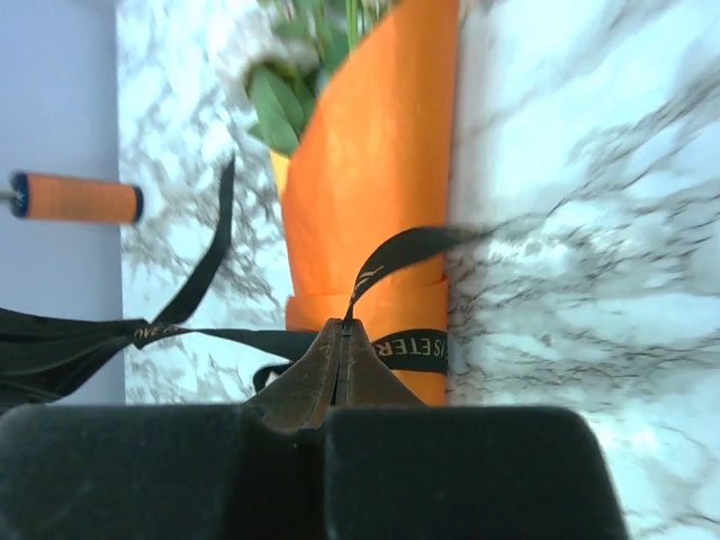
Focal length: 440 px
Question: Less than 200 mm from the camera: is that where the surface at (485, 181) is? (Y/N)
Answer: N.

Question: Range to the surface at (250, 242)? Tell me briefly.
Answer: The camera is 432 mm from the surface at (250, 242).

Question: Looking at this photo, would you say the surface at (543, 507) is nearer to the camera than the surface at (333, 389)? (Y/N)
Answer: Y.

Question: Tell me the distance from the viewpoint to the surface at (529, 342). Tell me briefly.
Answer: It's roughly 254 mm from the lens.

